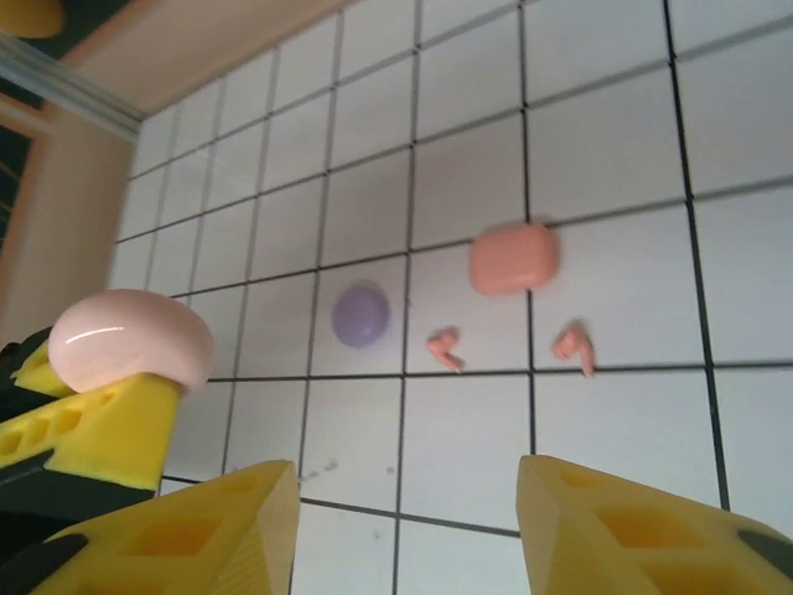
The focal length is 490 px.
Give the vector from the gripper fingertips to the purple disc in meters, in the camera frame with x right, y down, z forward. Answer: (-0.029, -0.031, 0.296)
Determine the vector, in meters, from the camera's origin to the rounded pink dome, with components along x right, y down, z forward. Answer: (-0.085, 0.010, 0.149)
